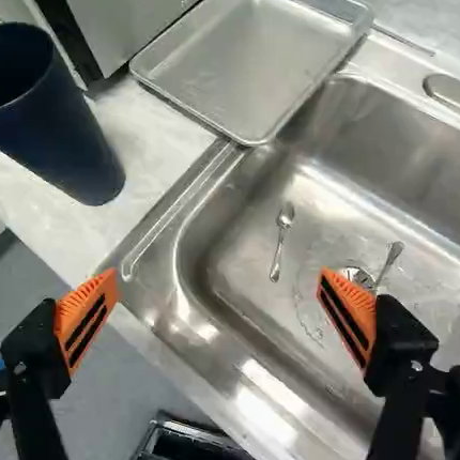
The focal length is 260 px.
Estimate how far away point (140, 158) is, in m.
0.342
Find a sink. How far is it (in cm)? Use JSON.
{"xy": [419, 163], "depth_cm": 41.3}
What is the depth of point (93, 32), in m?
0.292
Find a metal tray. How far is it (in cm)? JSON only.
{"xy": [259, 50], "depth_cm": 39.5}
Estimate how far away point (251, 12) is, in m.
0.427
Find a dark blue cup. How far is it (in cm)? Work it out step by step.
Location: (61, 136)
Endpoints: (9, 156), (68, 69)
Span in the image = √((68 - 9)² + (156 - 69)²) = 105 px
Physical span ≈ 8.1 cm
Depth = focal length · physical span / span in the image = 260 · 8.1 / 105 = 20.1 cm
